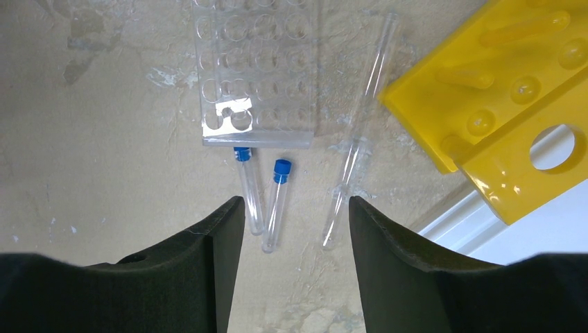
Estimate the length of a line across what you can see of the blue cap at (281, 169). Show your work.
True size ≈ 1.9 cm
Edge pixels: (278, 183), (284, 160)
Size in the image = sqrt((284 - 278)^2 + (183 - 160)^2) = 24 px
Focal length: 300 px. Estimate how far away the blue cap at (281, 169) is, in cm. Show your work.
Distance from the camera = focal length * true size / size in the image = 300 * 1.9 / 24 = 23.8 cm
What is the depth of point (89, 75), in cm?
24.2
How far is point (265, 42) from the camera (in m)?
0.22
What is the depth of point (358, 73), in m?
0.21
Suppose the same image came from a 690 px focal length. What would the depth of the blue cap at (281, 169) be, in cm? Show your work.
Distance from the camera = focal length * true size / size in the image = 690 * 1.9 / 24 = 54.6 cm
